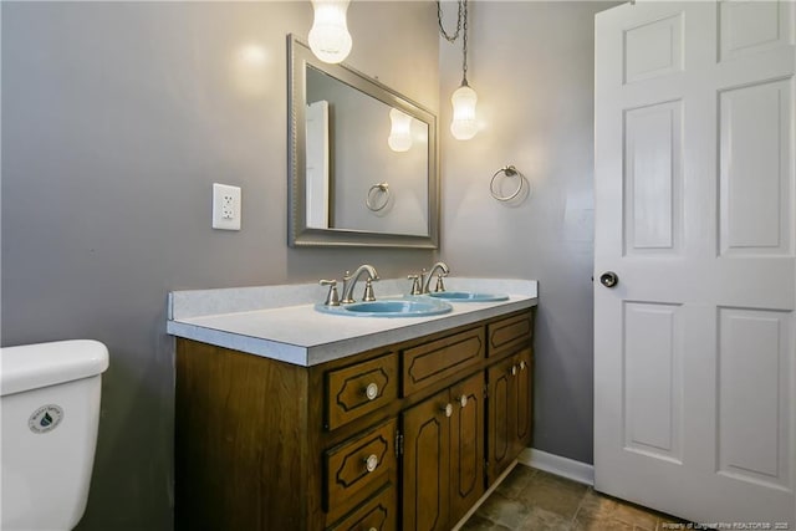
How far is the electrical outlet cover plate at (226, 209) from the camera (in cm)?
117.0
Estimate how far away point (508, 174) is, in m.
1.87
